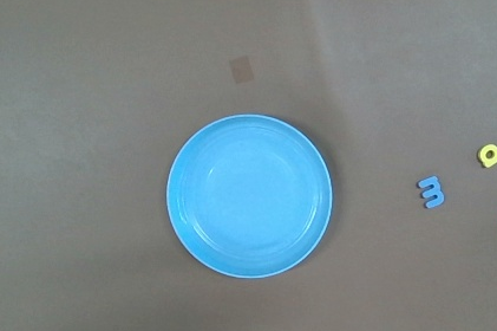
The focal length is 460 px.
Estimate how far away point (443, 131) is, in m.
0.566
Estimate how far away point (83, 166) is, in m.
0.569
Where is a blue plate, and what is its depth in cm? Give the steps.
Position in the image: (248, 189)
Edges: (167, 196), (332, 196)
Size in the image = 332 − 167 = 165 px
Physical size ≈ 19.9 cm
Depth = focal length × physical size / size in the image = 460 × 19.9 / 165 = 55.5 cm
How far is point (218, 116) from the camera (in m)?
0.563
